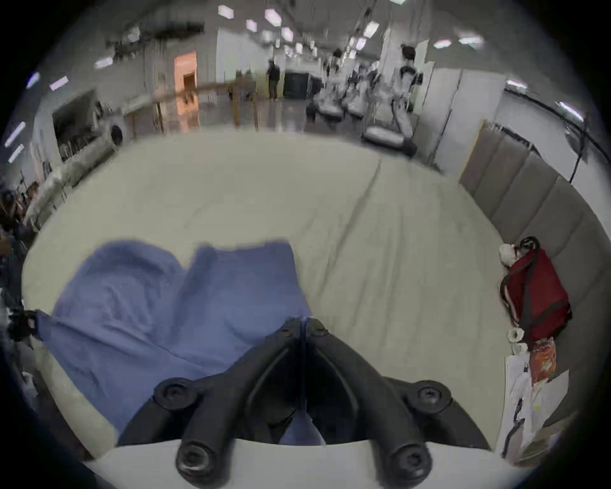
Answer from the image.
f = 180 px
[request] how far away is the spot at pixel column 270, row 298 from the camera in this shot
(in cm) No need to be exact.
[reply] 20
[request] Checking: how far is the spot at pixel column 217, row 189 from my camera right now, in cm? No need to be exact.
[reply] 35
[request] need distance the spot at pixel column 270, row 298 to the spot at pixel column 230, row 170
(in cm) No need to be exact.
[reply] 36
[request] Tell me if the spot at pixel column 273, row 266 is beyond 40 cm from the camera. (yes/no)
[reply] no
